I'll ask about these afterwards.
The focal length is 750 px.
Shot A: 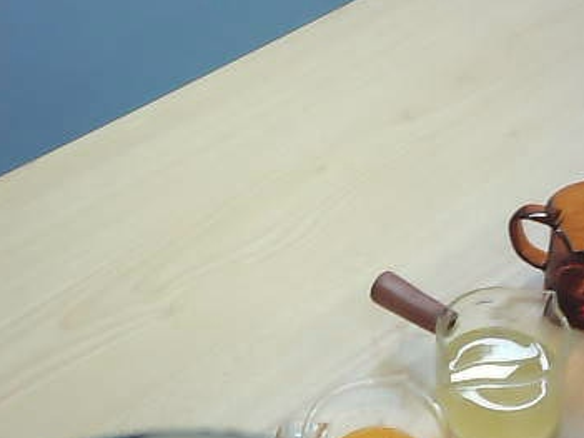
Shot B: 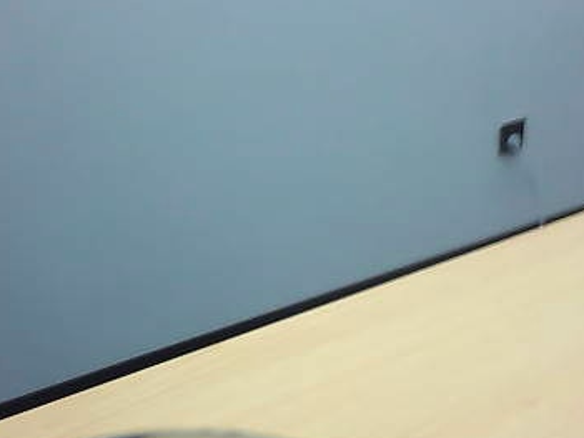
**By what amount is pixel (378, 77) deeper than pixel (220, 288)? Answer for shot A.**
184 millimetres

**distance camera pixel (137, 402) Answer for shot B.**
522 millimetres

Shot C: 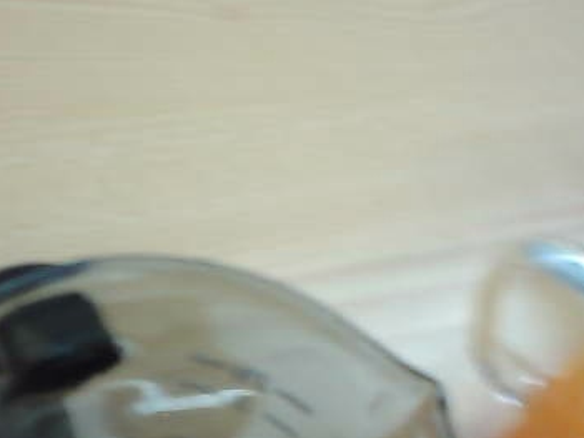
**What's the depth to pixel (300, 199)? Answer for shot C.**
195 millimetres

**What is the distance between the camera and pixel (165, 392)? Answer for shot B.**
530 millimetres

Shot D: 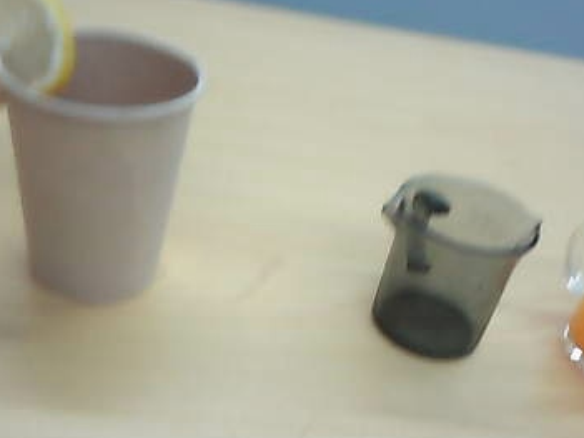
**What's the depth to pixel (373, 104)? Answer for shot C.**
238 millimetres

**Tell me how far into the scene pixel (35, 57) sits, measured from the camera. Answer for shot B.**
1438 millimetres

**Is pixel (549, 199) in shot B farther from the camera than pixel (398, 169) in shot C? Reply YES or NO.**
YES

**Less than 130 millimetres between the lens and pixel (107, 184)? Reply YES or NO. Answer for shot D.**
NO

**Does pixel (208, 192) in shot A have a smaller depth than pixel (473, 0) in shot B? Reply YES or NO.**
YES

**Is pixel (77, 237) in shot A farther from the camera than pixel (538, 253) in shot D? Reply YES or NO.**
YES

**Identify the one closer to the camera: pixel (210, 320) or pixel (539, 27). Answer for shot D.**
pixel (210, 320)

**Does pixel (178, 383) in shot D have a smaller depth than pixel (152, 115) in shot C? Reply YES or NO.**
NO

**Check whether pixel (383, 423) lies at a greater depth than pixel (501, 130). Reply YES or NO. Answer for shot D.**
NO

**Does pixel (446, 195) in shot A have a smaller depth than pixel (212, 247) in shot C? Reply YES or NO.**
NO

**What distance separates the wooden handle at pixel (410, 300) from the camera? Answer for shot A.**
379 millimetres

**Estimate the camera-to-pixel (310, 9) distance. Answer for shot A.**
2164 millimetres

